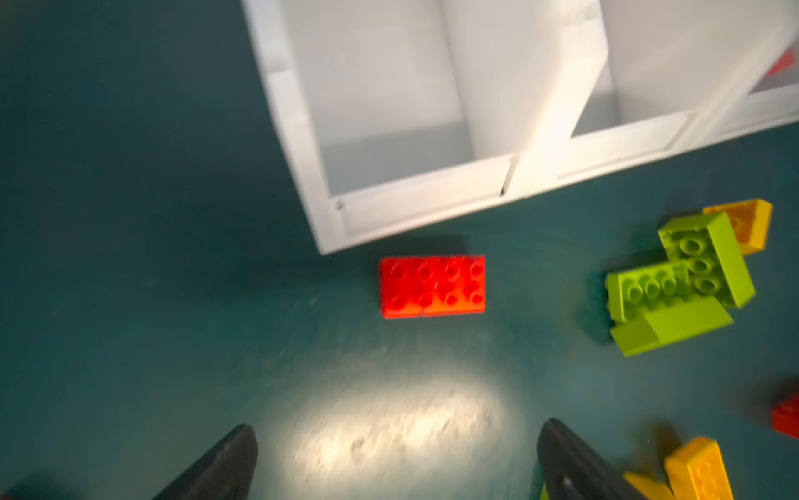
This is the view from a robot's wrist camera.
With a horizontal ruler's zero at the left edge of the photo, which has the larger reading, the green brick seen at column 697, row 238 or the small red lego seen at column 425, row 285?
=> the green brick
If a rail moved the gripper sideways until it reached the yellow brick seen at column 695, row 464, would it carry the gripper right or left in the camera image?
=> right
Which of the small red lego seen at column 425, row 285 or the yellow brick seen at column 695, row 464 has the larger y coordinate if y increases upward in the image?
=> the small red lego
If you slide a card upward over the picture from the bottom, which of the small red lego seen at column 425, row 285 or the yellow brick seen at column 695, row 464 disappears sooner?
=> the yellow brick
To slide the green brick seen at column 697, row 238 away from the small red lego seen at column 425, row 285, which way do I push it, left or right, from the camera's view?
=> right
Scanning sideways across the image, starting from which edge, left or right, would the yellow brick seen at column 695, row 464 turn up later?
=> left
